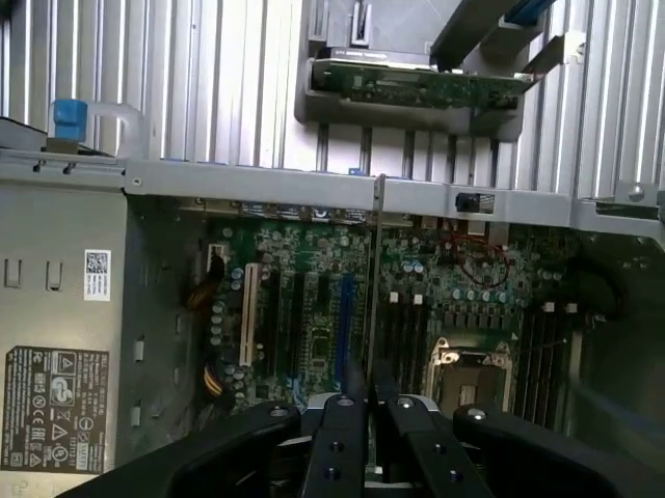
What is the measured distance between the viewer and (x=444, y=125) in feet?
1.213

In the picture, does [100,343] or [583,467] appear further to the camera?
[100,343]

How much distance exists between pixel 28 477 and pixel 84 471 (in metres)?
0.027

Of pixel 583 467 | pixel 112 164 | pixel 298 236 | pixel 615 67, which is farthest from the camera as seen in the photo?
pixel 615 67

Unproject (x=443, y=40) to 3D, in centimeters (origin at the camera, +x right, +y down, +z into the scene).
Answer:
(9.1, -17.4, 33.0)

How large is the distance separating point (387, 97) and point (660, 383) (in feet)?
0.951

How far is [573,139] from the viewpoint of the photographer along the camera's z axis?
380 millimetres

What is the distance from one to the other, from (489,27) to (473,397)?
0.305 m

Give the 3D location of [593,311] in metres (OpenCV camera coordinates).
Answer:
(0.225, 0.050, 0.347)

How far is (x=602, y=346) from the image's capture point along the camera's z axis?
0.338 meters

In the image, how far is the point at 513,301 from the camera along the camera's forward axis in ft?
1.193

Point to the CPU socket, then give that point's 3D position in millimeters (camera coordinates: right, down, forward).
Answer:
(466, 368), at (120, 103, 365)

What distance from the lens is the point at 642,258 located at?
0.966 feet

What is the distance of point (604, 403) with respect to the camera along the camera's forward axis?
33.1 centimetres

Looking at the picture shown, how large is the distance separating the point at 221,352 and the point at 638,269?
0.335 m

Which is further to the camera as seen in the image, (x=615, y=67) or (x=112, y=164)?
(x=615, y=67)

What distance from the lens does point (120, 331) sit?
20.6 cm

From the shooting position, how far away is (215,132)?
363 millimetres
